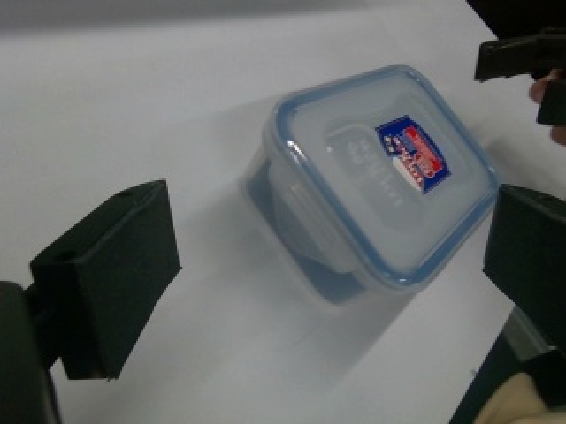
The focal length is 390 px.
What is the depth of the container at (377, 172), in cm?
15.8
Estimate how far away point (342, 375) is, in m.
0.168
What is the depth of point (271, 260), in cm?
17.7
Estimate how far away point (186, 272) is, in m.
0.154
